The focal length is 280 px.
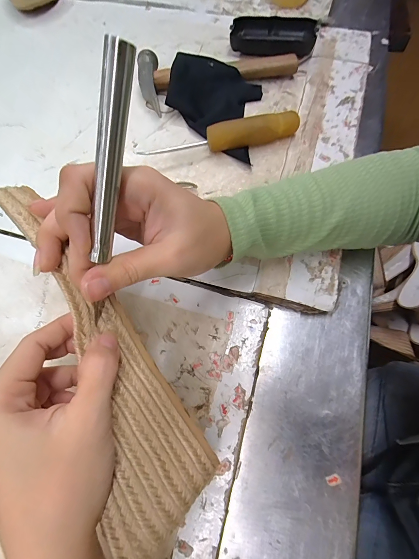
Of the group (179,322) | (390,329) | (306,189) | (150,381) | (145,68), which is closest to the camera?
(150,381)

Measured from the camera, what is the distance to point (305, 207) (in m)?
0.214

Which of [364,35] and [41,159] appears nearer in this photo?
[41,159]

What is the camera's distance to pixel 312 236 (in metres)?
0.226

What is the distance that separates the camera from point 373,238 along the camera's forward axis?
0.246 metres

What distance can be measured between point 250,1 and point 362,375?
56.6 cm

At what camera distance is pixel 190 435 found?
18.1 cm

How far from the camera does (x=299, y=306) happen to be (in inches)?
10.20

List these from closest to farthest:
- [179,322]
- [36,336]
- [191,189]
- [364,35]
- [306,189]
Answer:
1. [36,336]
2. [306,189]
3. [179,322]
4. [191,189]
5. [364,35]

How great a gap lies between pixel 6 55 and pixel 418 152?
556mm

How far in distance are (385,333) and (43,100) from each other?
0.841 m

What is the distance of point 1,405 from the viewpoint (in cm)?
14.1

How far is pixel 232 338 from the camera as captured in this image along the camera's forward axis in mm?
246

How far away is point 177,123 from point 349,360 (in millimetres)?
323

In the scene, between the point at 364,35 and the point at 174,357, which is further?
the point at 364,35

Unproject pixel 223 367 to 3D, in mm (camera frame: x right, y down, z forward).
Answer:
(11, 73, 236)

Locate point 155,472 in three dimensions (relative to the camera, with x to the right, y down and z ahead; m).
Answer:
(-0.032, 0.112, 0.166)

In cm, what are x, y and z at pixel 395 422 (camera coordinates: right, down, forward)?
(22.0, 16.9, 33.6)

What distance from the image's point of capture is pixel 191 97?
34.4 cm

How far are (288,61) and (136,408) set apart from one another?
1.373 feet

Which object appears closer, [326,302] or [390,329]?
[326,302]

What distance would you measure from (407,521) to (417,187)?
13.15 inches

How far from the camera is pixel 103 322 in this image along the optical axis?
0.617 ft
